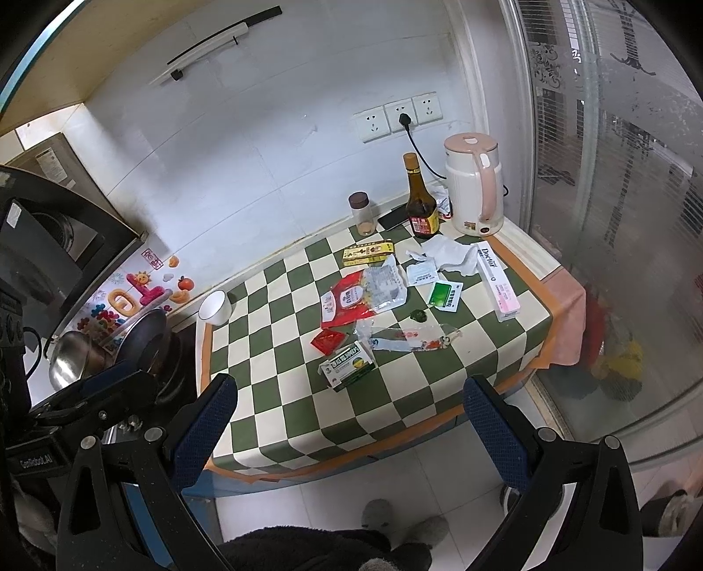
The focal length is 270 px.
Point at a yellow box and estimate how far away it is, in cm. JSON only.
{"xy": [367, 253], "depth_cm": 73.3}
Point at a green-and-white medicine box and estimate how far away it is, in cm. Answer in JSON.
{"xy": [347, 366], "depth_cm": 54.4}
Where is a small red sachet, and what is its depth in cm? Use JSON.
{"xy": [327, 341], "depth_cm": 61.2}
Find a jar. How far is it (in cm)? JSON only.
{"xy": [363, 213], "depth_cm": 74.8}
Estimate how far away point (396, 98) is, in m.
0.587
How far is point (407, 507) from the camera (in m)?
0.882
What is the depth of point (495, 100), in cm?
49.0
